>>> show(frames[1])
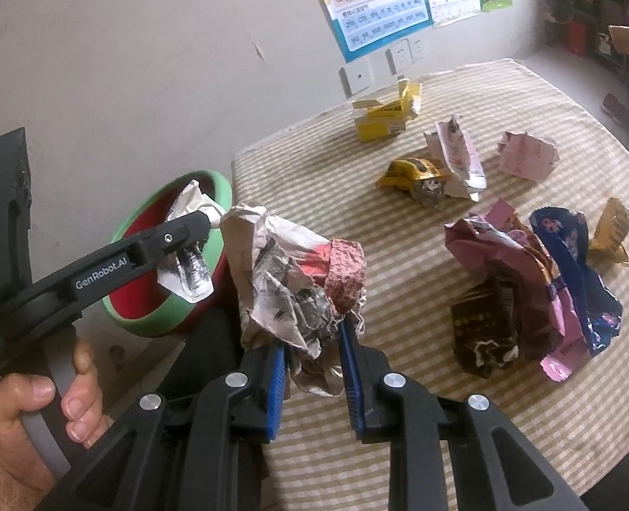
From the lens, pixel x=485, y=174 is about 0.241 metres away.
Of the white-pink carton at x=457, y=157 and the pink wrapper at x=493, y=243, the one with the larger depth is the white-pink carton.
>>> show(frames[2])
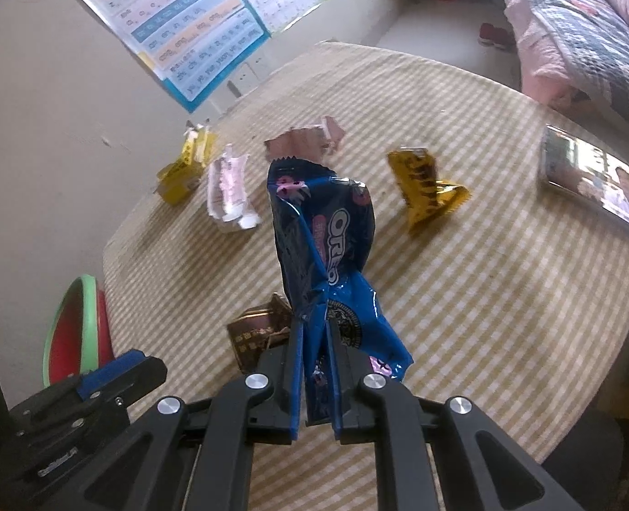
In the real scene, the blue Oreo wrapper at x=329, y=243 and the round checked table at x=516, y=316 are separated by 0.129 metres, point to point.
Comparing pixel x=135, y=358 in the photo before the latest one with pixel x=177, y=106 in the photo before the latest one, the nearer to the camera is pixel x=177, y=106 in the photo before the latest one.
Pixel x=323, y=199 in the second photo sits 0.122 metres from the camera.
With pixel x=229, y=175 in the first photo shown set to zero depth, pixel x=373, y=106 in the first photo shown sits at -0.330 metres.
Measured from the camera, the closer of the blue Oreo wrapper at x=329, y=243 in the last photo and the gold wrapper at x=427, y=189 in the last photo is the blue Oreo wrapper.
